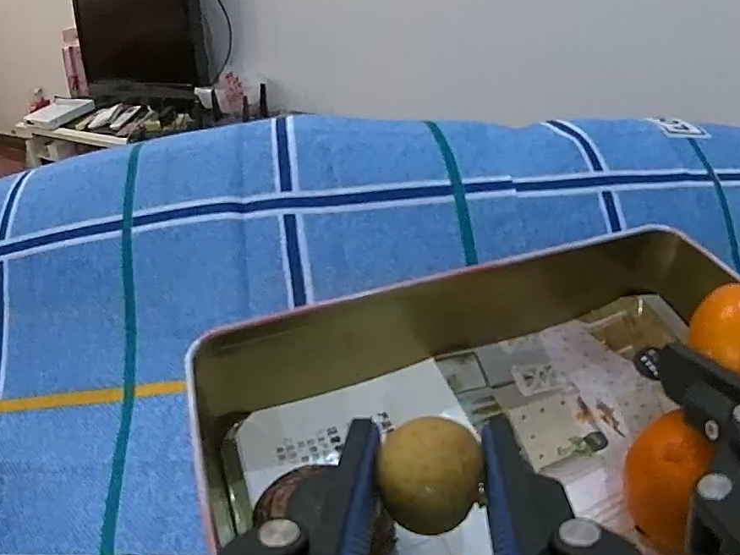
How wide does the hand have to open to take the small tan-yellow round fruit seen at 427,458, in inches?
0.9 in

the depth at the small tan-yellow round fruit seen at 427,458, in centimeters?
10.2 cm

